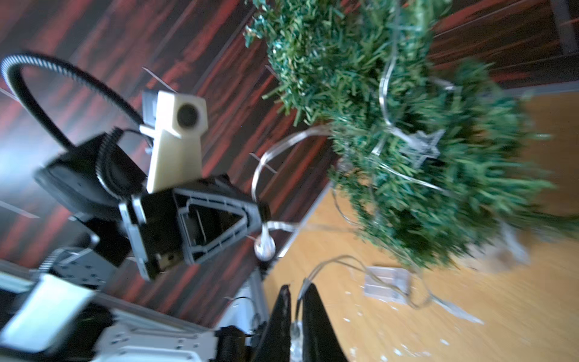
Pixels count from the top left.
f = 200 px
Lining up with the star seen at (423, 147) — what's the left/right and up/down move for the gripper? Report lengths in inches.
3.9 inches to the right, 1.5 inches up

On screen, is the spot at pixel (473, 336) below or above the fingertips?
below

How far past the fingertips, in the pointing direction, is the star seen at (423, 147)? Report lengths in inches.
3.5 inches

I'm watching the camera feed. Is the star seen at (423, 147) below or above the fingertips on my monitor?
above

